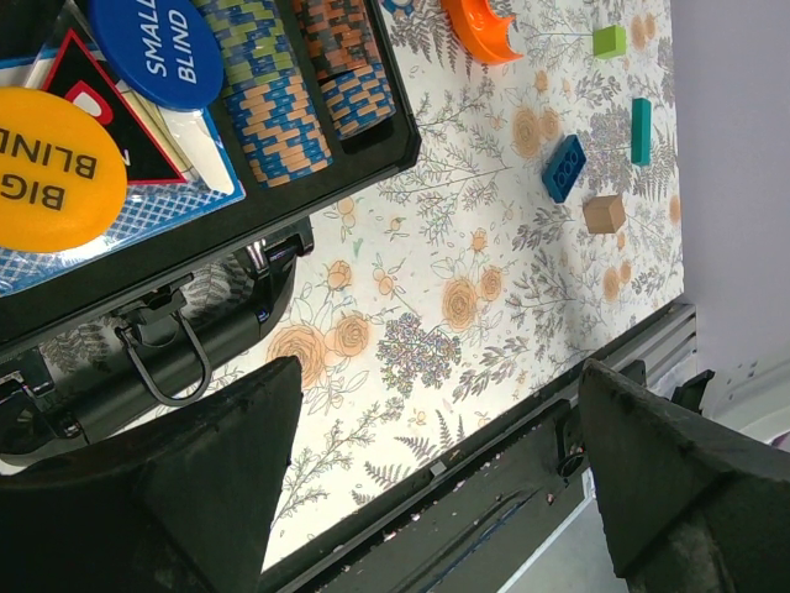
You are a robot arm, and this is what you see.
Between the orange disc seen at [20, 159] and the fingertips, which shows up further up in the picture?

The orange disc seen at [20, 159]

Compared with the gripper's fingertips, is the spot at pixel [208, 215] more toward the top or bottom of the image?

Top

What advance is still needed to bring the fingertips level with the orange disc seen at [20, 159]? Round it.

About 5 centimetres

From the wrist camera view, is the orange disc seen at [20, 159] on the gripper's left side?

Yes

